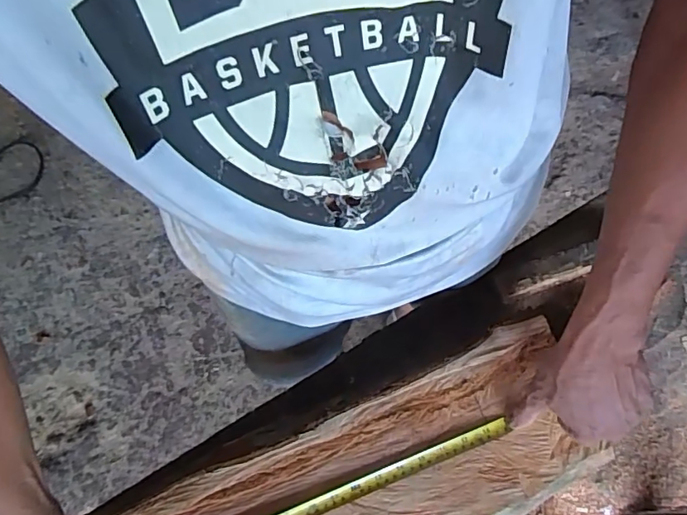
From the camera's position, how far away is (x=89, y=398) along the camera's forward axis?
1.377 metres

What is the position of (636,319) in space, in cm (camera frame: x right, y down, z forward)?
(23.6, 5.0, 39.2)

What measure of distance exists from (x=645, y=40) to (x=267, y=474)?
53.2 centimetres

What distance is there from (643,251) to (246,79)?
0.304 m

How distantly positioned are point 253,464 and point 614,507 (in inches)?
36.79

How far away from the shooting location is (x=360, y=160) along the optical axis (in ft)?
0.979

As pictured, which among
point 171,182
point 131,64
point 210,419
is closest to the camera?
point 131,64

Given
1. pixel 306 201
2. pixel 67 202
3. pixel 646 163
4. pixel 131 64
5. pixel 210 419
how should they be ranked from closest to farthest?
pixel 131 64 < pixel 306 201 < pixel 646 163 < pixel 210 419 < pixel 67 202

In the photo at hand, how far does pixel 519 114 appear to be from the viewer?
294 millimetres

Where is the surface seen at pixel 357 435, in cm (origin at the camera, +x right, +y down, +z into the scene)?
(1.7, 19.7, 55.9)

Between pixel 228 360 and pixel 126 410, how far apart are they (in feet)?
0.902

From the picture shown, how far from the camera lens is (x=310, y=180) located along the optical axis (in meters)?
0.300

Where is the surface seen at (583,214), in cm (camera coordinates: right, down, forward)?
(34.1, -6.0, 70.6)

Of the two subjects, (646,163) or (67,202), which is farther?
(67,202)

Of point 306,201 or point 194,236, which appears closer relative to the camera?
point 306,201

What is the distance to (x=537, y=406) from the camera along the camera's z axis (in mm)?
474

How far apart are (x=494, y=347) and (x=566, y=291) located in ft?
0.550

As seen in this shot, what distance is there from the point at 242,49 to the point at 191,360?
122.8 centimetres

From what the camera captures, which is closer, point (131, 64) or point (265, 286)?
point (131, 64)

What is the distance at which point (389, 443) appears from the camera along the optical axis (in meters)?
0.549

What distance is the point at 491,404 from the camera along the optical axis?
0.544m

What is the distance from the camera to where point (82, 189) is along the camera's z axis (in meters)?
1.620

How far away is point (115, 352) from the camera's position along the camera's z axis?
1406mm
